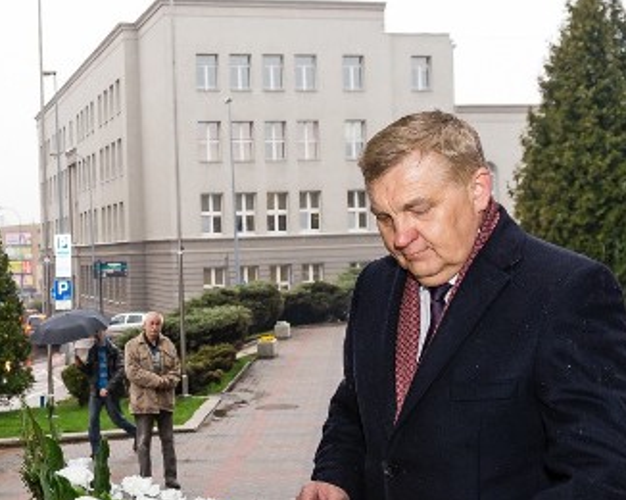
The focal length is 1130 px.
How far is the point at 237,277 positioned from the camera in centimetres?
3911

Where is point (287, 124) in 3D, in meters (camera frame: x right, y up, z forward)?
(-0.95, 4.57, 41.22)

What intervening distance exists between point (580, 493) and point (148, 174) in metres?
40.6

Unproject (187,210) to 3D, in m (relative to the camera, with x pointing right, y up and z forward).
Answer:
(-4.53, 1.42, 40.62)

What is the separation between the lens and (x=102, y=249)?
1765 inches

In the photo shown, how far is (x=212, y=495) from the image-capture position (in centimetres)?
1087

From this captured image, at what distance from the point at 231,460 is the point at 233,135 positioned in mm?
28124

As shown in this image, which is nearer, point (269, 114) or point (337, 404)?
point (337, 404)

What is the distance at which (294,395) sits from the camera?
67.2ft

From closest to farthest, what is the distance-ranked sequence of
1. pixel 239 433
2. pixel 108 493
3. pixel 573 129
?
pixel 108 493 → pixel 239 433 → pixel 573 129

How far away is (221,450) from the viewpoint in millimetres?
14277

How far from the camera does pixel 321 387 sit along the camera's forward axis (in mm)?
21597

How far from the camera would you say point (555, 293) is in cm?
227

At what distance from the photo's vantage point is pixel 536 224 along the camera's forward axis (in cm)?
3473

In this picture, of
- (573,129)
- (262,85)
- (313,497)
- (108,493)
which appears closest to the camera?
(108,493)

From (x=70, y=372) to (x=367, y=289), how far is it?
57.4ft

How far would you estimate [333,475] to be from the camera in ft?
8.87

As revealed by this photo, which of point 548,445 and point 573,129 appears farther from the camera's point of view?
point 573,129

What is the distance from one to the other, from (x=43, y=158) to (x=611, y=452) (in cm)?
2651

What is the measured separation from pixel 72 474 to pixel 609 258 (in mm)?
32267

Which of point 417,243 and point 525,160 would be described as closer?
point 417,243

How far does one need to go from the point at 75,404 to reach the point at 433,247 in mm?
18485

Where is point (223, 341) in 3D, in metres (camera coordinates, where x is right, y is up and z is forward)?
(-2.04, -2.08, 25.76)
